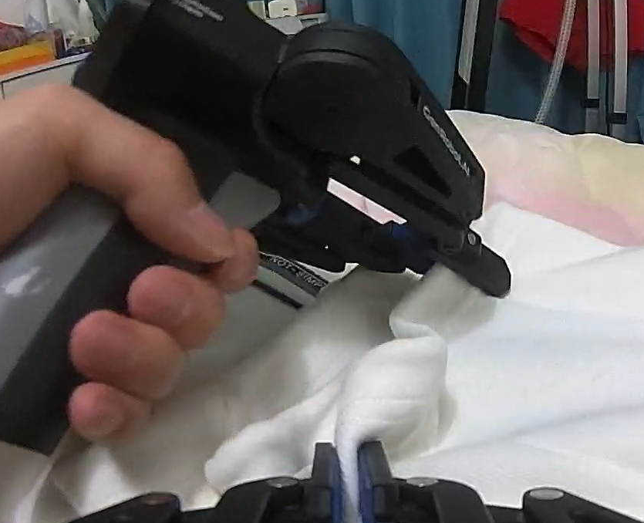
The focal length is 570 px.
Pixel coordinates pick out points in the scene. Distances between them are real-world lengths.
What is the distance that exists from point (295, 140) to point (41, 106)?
0.250 ft

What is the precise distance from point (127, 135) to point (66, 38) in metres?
1.568

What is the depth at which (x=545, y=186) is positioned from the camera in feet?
1.573

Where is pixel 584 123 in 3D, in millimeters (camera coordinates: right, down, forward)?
(726, -405, 1460)

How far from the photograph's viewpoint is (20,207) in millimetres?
135

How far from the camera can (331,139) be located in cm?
17.2

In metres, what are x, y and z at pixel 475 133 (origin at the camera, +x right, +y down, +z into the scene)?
(0.160, -0.138, 0.582)

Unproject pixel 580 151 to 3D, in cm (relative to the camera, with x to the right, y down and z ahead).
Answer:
(26.9, -12.1, 55.3)

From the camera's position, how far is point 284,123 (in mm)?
167

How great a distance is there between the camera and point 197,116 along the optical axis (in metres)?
0.163

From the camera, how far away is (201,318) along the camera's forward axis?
0.156m

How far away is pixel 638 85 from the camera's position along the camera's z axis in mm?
1362

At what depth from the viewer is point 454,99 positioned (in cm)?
156.7

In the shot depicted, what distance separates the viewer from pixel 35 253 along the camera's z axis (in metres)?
0.140
